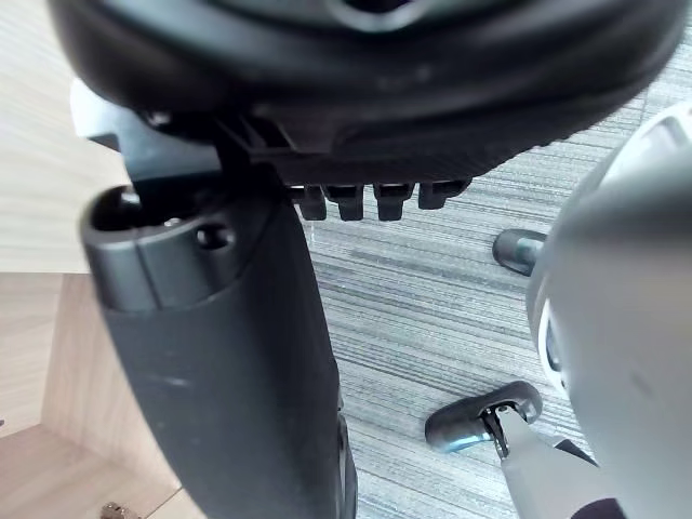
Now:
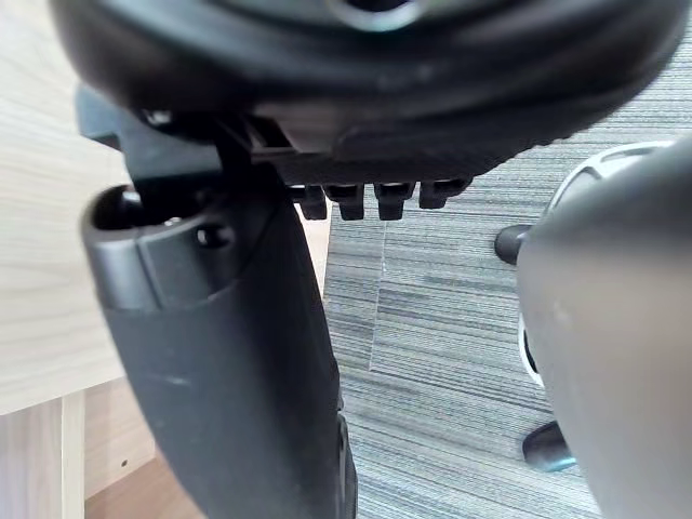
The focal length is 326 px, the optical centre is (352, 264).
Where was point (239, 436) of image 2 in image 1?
on the gripper
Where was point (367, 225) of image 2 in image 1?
hidden
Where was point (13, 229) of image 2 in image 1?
out of view
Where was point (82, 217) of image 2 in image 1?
on the gripper
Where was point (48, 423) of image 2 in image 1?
out of view
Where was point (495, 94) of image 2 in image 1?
on the gripper
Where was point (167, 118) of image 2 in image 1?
on the gripper
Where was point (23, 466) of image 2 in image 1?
out of view
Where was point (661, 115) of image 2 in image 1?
hidden
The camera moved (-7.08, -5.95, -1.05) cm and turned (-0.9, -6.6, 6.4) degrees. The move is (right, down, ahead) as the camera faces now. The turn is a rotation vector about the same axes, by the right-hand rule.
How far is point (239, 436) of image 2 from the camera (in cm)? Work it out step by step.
Match in image 1: it moves with the camera, so can't triangulate
Estimated depth: about 5.7 cm
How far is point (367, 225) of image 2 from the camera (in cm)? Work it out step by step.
Match in image 1: hidden, so can't triangulate
Estimated depth: about 63.0 cm
